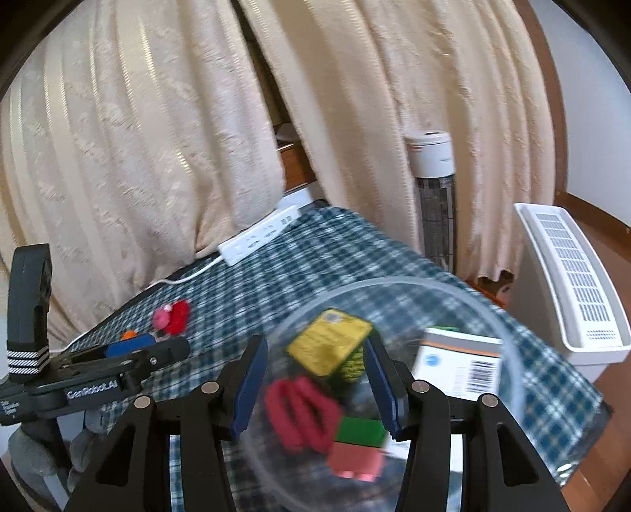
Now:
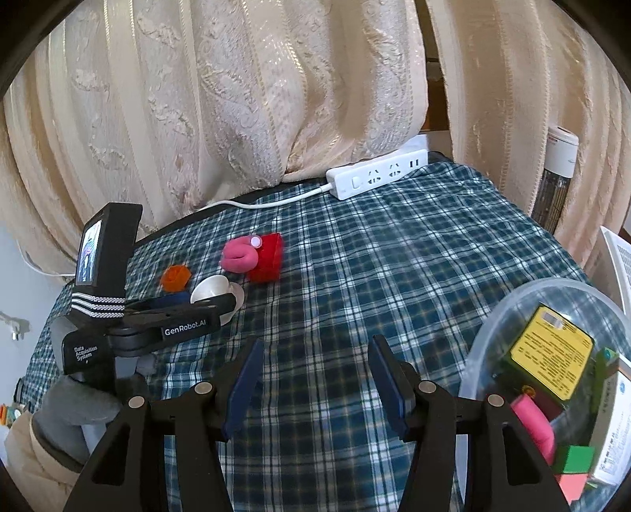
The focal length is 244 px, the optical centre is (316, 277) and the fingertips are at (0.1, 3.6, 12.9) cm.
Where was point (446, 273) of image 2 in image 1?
[280, 303]
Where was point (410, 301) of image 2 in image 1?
[250, 328]
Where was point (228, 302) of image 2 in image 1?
[140, 357]
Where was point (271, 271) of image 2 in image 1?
[178, 326]
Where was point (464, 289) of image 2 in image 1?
[288, 312]
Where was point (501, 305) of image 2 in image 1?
[289, 318]
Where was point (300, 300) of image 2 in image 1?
[193, 340]
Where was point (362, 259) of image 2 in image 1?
[231, 307]
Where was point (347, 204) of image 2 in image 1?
[234, 268]
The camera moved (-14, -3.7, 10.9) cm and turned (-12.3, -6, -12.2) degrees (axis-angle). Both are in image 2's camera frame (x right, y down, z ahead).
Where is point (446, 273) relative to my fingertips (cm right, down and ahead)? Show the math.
Same point in image 1: (280, 303)
Lens distortion: too large to triangulate
Estimated depth ≈ 21.3 cm
Right of the camera ≈ 12.6 cm
Down from the camera ≈ -0.4 cm
Offset = (right, down, depth) - fingertips = (12.6, -0.4, 21.3) - (0.1, 3.6, 12.9) = (12.5, -4.0, 8.4) cm
Would closing now pinch that exact spot? no
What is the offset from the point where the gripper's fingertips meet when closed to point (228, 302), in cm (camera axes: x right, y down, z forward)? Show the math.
Same point in image 1: (140, 357)
Lens distortion: too large to triangulate
Estimated depth ≈ 22.5 cm
Right of the camera ≈ -8.6 cm
Down from the camera ≈ 2.5 cm
Offset = (right, down, depth) - fingertips = (-8.6, 2.5, 22.5) - (0.1, 3.6, 12.9) = (-8.7, -1.1, 9.6) cm
Would closing now pinch that exact spot? no
